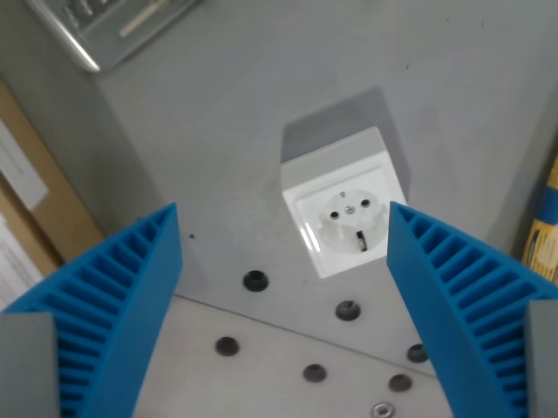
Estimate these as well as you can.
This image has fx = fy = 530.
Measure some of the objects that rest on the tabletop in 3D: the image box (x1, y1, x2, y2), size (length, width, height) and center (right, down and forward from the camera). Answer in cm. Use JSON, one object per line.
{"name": "white power socket", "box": [282, 128, 405, 278], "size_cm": [6.4, 6.1, 4.9], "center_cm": [4.1, -0.5, 31.6]}

